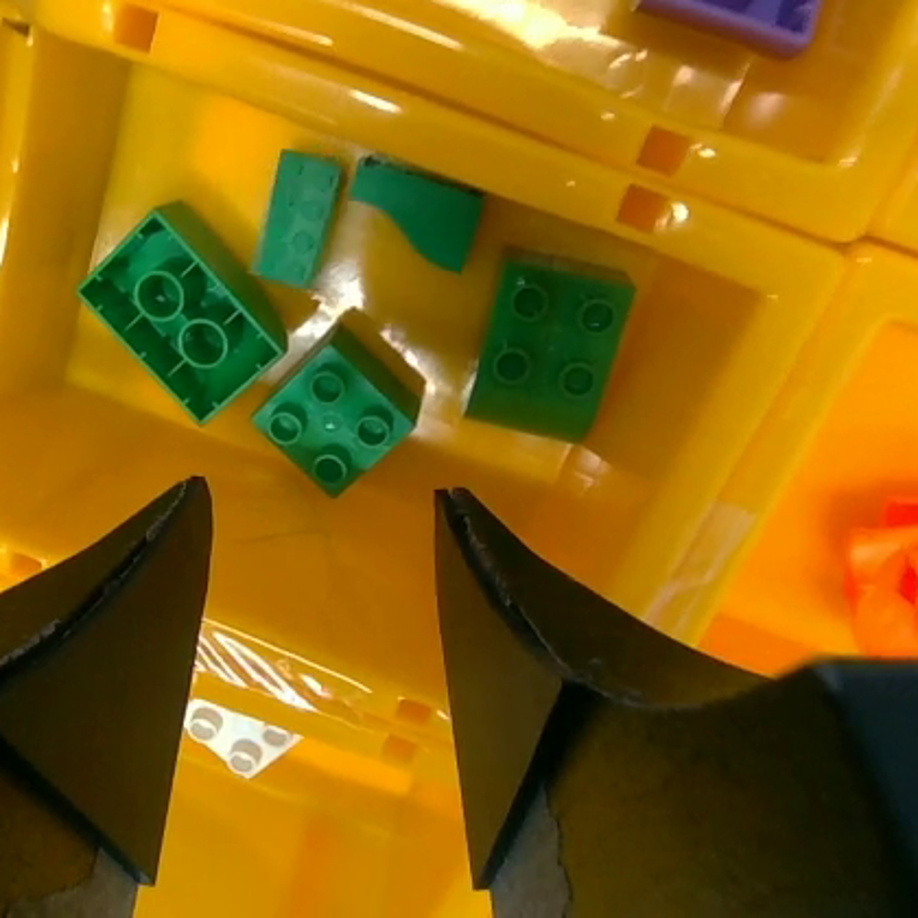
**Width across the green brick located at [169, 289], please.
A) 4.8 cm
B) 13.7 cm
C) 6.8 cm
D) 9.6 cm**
A

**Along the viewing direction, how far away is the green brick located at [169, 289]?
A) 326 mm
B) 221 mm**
B

